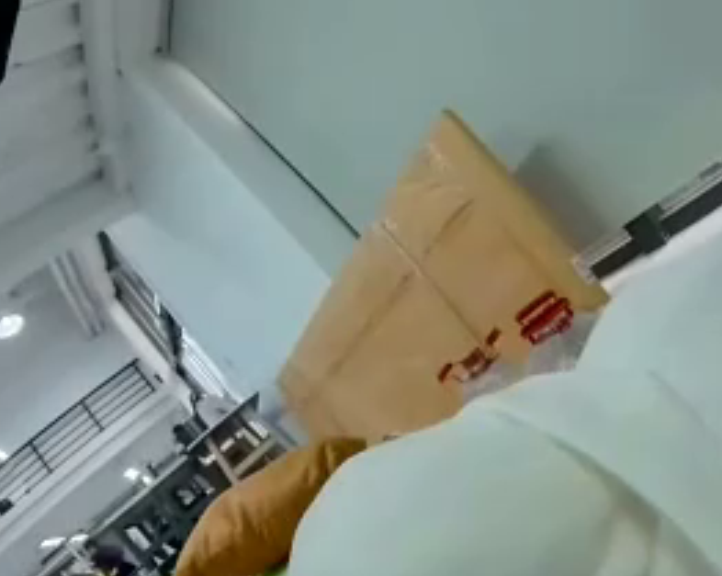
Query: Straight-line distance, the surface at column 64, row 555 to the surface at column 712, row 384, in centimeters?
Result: about 752.1 cm
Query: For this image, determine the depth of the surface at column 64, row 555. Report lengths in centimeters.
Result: about 461.5 cm
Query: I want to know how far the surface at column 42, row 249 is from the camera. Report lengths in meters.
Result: about 2.527 m
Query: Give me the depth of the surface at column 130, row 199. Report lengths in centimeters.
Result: about 296.4 cm
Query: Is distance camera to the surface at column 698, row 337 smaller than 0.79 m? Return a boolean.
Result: true
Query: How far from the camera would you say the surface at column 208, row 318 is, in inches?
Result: about 126.4 in
